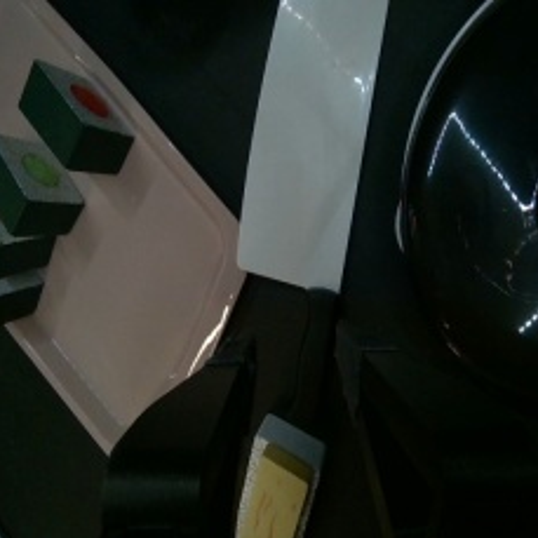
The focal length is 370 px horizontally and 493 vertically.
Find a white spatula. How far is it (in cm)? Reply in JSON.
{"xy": [304, 144], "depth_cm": 17.7}
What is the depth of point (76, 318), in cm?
24.2
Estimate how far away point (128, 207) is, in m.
0.216
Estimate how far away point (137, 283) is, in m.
0.222
